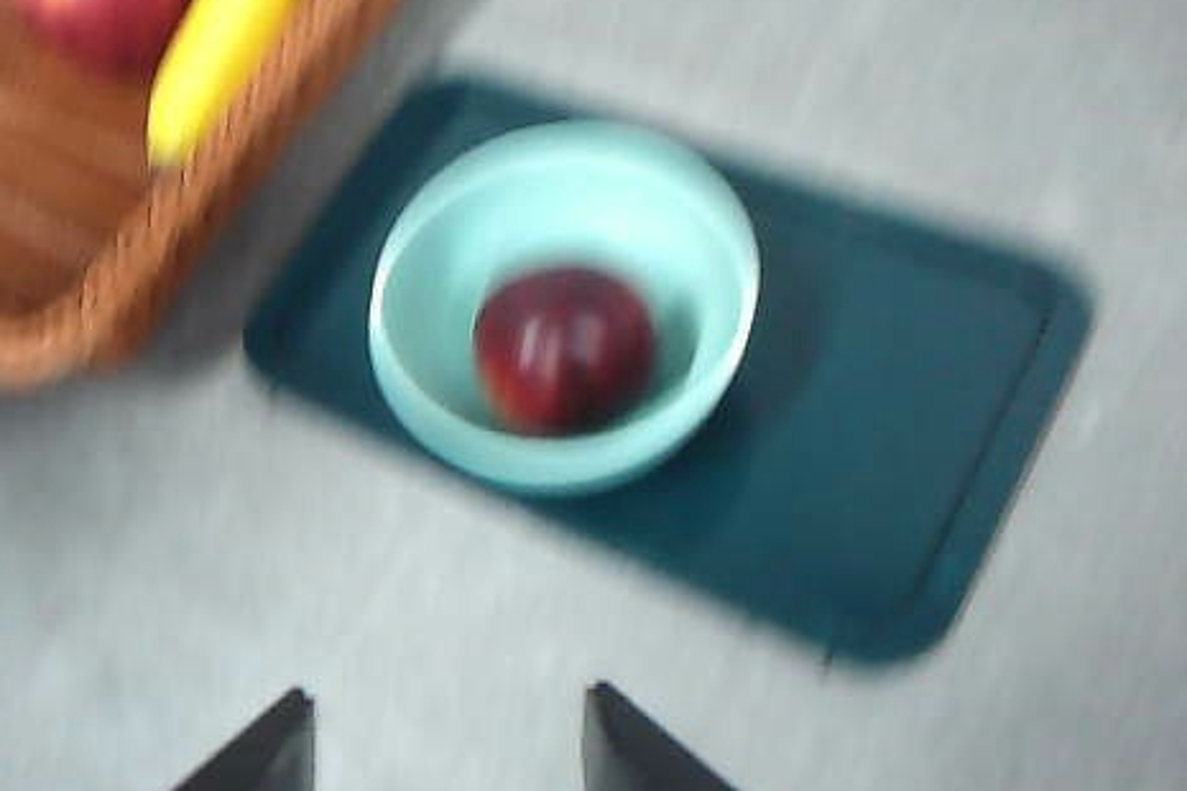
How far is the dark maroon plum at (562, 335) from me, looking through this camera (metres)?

0.351 metres

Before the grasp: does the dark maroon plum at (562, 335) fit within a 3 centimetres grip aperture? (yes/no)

no

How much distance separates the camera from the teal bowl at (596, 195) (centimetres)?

39.1 centimetres

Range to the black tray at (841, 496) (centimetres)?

37.1 centimetres

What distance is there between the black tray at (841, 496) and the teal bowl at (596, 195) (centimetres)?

12.8 centimetres

